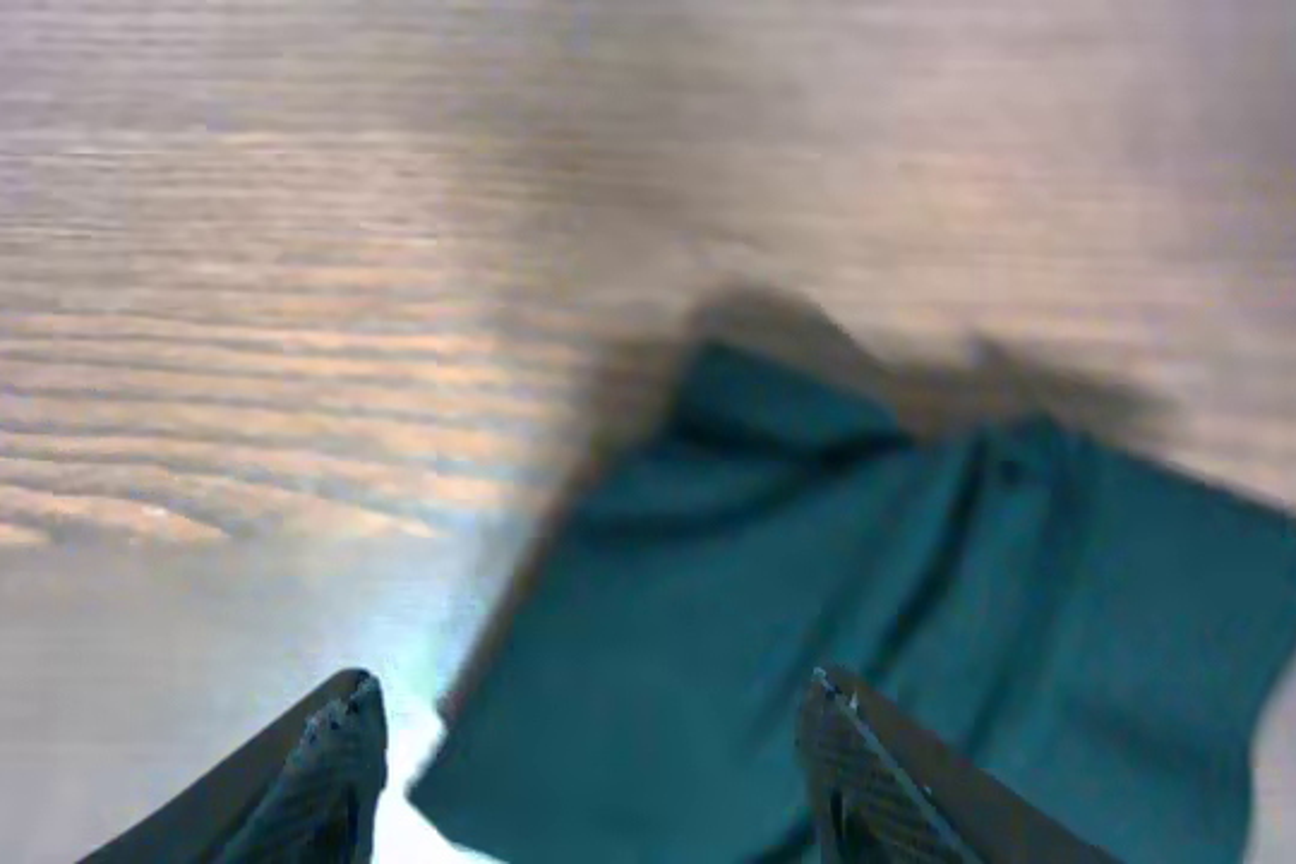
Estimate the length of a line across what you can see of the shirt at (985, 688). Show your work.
Physical span ≈ 21.2 cm
Opposite edges: (529, 585), (1250, 748)
Apparent span = √((1250 - 529)² + (748 - 585)²) = 739 px
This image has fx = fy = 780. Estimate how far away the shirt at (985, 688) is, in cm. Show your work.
Depth = focal length · physical span / apparent span = 780 · 21.2 / 739 = 22.4 cm
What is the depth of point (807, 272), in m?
0.274
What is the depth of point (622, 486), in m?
0.260
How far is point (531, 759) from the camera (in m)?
0.243
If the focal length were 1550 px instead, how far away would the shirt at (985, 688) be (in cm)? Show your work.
Depth = focal length · physical span / apparent span = 1550 · 21.2 / 739 = 44.5 cm
